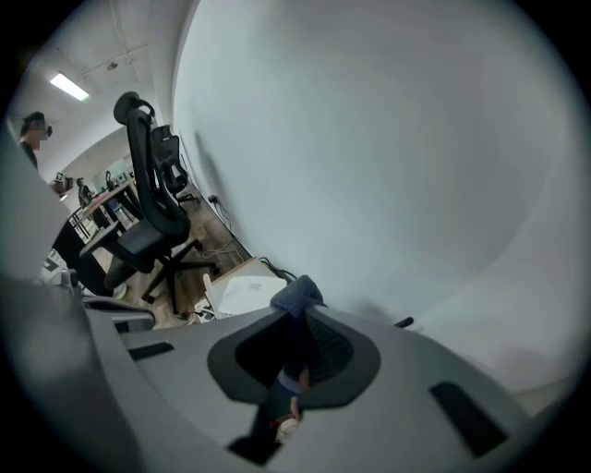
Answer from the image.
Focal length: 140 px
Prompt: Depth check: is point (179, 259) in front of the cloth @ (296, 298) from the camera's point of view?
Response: No.

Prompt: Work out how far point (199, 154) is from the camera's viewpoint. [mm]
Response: 707 millimetres.

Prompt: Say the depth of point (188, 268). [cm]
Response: 78.6 centimetres.

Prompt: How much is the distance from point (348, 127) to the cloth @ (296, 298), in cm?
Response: 17.2 centimetres.

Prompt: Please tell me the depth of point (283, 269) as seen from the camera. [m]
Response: 0.524 metres.

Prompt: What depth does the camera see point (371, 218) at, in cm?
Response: 16.3 centimetres.

